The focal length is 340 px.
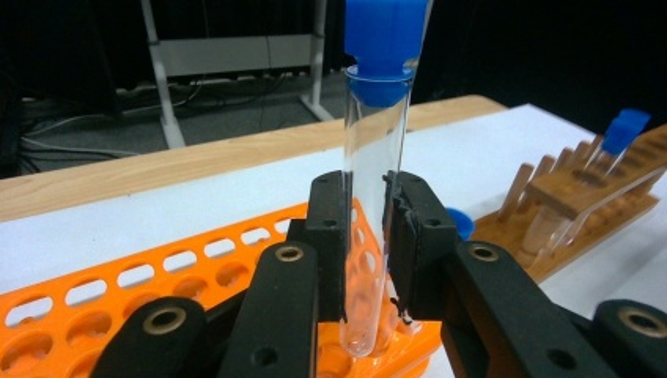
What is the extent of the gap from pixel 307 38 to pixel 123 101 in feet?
3.405

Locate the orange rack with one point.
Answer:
(158, 292)

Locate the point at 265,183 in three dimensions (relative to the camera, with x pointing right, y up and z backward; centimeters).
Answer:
(-6.7, 0.6, -33.3)

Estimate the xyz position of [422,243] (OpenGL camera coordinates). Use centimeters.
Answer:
(1.9, -1.1, -7.2)

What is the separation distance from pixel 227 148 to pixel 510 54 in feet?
3.498

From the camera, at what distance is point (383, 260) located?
8.7 cm

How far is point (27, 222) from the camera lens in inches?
10.33

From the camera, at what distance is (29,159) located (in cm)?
134.3

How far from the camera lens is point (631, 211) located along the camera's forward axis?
13.13 inches

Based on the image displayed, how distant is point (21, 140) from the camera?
1392 millimetres

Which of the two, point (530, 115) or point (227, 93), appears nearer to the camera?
point (530, 115)

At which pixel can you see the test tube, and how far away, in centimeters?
(376, 197), 7.4 centimeters

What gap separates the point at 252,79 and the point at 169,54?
76.4 cm

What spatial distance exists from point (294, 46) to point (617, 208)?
5.301 ft

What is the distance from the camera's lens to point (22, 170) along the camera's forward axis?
1282mm

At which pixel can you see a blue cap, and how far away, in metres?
(386, 48), 0.057 metres

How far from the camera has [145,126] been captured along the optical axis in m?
1.628

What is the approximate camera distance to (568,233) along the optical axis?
0.924 feet

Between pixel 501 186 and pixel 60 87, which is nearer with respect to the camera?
pixel 501 186

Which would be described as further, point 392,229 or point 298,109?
point 298,109
